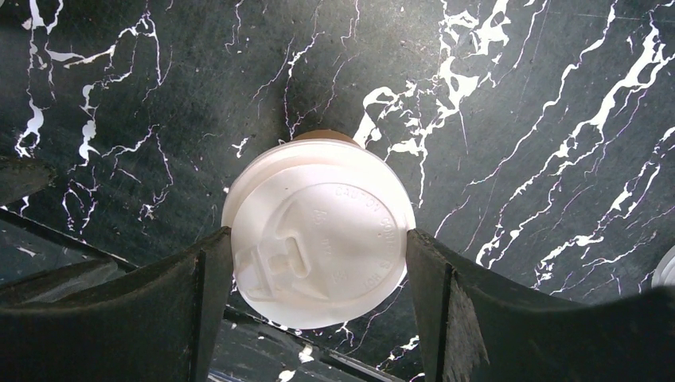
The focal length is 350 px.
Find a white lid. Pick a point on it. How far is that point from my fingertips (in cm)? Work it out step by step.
Where the fingertips would meet: at (319, 235), depth ≈ 14.9 cm
White lid: at (317, 210), depth ≈ 14.0 cm
Ahead = object depth - fingertip depth = 14.0 - 14.9 = -0.9 cm
Right of the fingertips ≈ -0.1 cm
Down from the fingertips ≈ -1.1 cm
Distance = sqrt(ahead^2 + right^2 + down^2) = sqrt((-0.9)^2 + (-0.1)^2 + (-1.1)^2) = 1.4 cm
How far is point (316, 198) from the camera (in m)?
0.138
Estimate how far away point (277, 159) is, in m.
0.140
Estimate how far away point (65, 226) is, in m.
0.259
